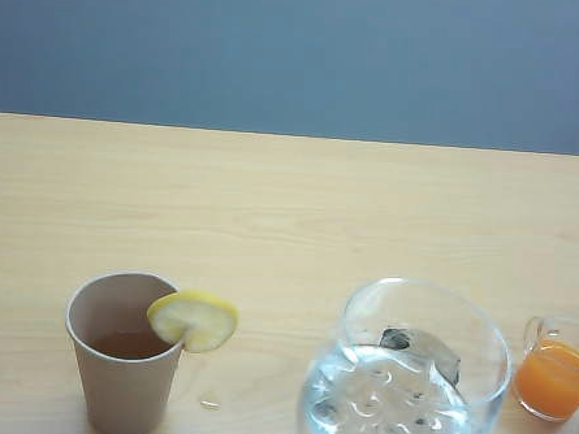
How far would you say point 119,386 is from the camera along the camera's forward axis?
0.337 m

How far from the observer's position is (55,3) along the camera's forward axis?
1.508 metres

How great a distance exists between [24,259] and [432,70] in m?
1.561

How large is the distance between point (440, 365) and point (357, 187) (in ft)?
1.392

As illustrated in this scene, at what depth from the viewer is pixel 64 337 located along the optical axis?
1.437 feet

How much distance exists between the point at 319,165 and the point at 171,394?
374 mm

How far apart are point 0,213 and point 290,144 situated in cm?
35.1

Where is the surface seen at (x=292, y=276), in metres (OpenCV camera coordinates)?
(0.002, 0.055, 0.544)

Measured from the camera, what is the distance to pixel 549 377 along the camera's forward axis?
1.475 ft

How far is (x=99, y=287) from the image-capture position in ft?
1.203

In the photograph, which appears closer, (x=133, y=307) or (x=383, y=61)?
(x=133, y=307)

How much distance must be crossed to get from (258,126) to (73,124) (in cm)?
115.6

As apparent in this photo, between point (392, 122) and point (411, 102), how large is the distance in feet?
0.278

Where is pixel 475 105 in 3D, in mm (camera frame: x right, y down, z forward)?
(588, -351, 1945)

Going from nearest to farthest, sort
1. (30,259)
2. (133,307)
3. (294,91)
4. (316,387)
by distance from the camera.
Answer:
(316,387) → (133,307) → (30,259) → (294,91)

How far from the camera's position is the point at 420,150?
2.599ft

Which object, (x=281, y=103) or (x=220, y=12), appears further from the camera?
(x=281, y=103)

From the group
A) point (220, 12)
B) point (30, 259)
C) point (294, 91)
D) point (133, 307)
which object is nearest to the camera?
point (133, 307)

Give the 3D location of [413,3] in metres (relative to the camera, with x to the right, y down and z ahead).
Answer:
(0.337, -0.587, 1.689)

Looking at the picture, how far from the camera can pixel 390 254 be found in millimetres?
601

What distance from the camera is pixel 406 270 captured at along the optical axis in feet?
1.915

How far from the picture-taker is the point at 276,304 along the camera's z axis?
1.674 ft

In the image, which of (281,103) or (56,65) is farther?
(281,103)
